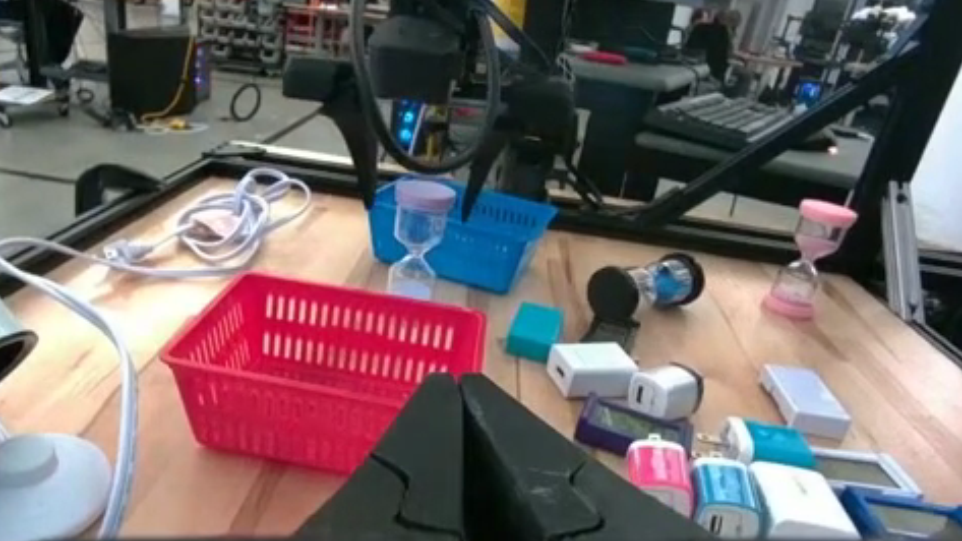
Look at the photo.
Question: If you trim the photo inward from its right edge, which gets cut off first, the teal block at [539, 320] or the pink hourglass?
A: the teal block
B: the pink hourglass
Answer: B

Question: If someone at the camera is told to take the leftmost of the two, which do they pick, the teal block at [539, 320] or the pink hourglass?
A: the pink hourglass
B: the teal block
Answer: B

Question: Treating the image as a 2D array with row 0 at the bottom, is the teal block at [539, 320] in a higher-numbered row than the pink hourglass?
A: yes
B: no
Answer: B

